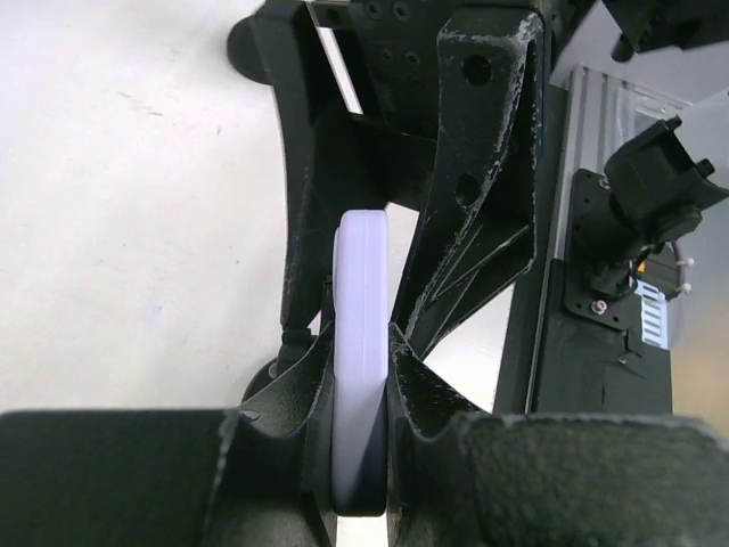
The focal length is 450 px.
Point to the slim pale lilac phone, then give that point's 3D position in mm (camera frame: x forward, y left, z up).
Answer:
[362,275], at (105, 1, 1)

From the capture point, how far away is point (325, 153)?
15.9 cm

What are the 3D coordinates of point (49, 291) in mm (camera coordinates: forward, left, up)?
(372, 267, -9)

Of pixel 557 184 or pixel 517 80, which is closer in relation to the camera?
pixel 517 80

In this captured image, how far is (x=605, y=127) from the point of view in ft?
1.911

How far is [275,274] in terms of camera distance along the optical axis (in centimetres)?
41.4

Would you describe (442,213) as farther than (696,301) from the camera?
No

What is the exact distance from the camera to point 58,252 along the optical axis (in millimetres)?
388

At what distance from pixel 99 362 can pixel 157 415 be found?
0.380 meters

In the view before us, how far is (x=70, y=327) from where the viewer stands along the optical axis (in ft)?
1.187

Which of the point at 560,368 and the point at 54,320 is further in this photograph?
the point at 560,368

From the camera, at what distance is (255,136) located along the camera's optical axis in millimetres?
481

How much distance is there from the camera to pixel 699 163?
0.342 m

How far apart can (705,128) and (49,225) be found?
0.561 meters

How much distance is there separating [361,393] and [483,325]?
35.1 centimetres

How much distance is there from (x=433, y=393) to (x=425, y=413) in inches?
0.43

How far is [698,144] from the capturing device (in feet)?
1.166

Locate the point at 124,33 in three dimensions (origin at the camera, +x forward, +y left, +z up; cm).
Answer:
(51.4, 28.2, 28.7)
